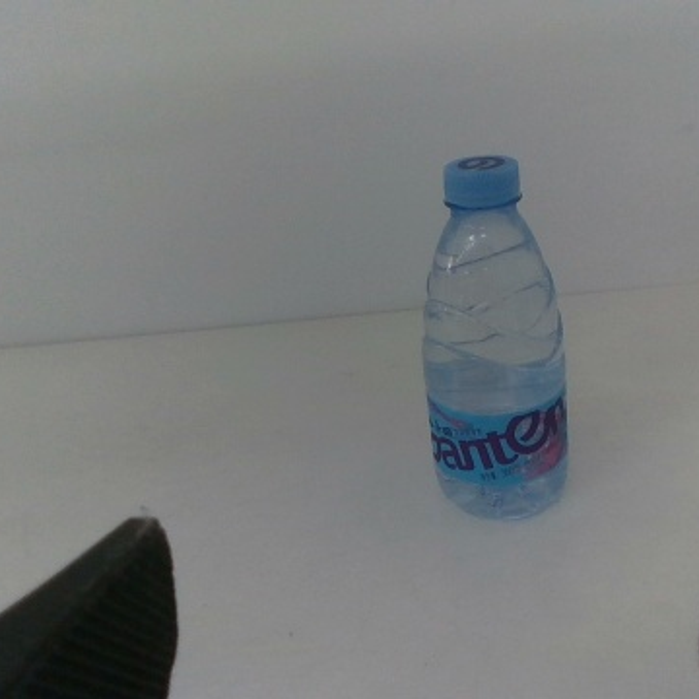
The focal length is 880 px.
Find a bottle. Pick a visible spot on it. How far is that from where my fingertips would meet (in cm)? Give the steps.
Where the fingertips would meet: at (443, 581), depth ≈ 11.9 cm
Bottle: at (496, 362), depth ≈ 37.3 cm
Forward = object depth − fingertip depth = 37.3 − 11.9 = 25.4 cm
Right of the fingertips ≈ 3.7 cm
Down from the fingertips ≈ -2.5 cm
Total distance = √(forward² + right² + down²) = √(25.4² + 3.7² + (-2.5)²) = 25.8 cm
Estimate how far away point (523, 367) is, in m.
0.375
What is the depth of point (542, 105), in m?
0.578
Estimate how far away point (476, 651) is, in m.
0.345
